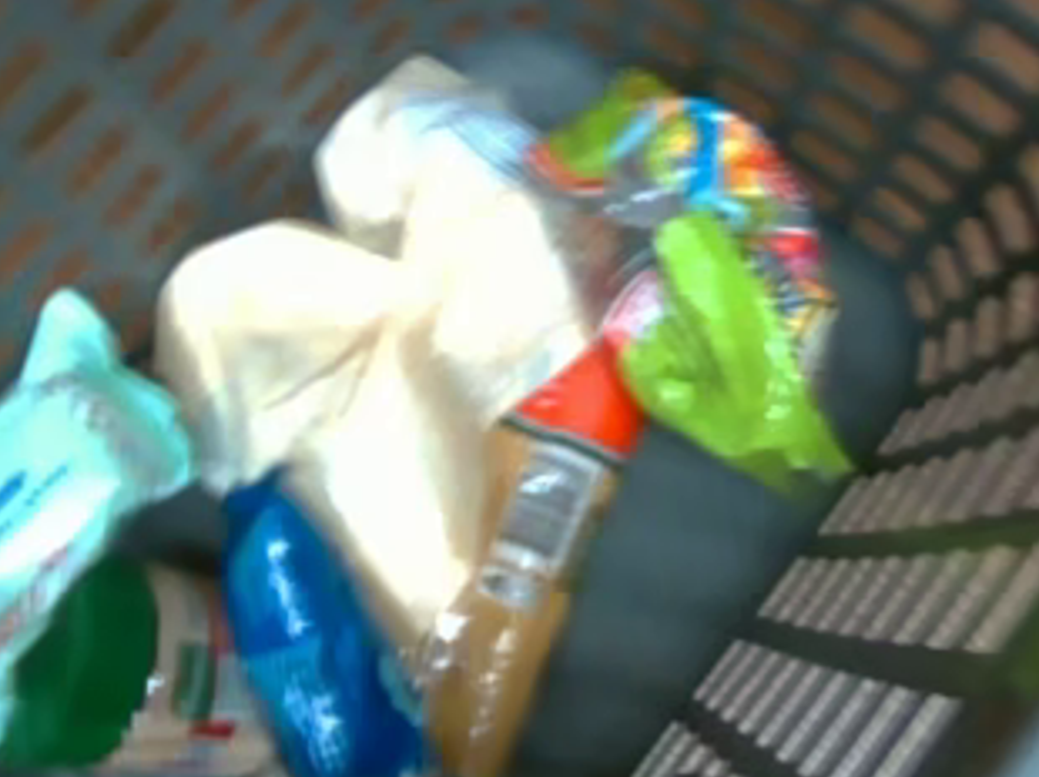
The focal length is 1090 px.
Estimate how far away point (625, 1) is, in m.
0.39
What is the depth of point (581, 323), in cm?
38.1
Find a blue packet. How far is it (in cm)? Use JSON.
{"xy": [343, 718], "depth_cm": 32.7}
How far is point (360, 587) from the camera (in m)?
0.34
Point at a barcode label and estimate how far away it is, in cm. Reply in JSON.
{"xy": [554, 497], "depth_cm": 38.5}
